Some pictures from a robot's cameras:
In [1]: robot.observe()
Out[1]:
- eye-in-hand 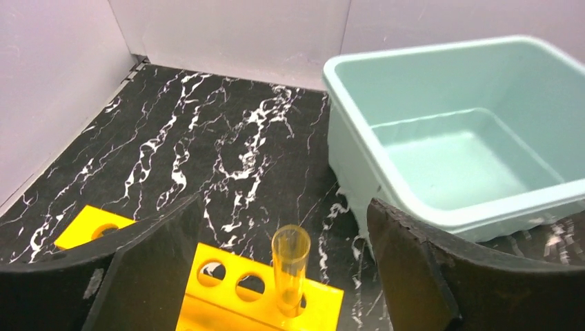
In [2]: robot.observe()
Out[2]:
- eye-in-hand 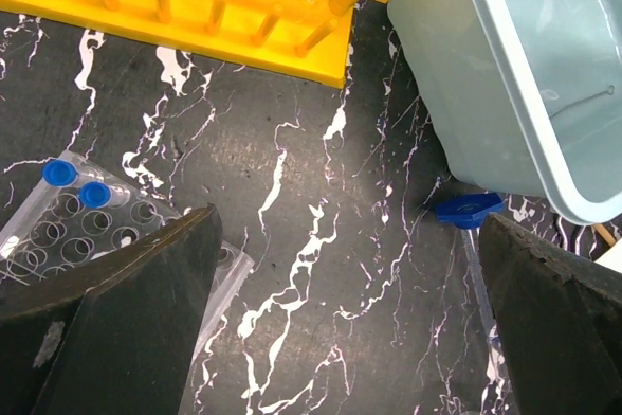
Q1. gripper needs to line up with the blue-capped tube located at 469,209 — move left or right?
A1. right

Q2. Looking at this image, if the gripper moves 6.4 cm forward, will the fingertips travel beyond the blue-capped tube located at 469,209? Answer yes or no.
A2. no

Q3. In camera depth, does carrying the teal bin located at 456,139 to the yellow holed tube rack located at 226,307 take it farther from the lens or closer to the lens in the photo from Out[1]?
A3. closer

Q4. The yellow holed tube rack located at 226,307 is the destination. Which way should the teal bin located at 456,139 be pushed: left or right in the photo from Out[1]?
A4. left

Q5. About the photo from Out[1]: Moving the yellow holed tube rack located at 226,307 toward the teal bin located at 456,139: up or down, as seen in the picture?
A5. up

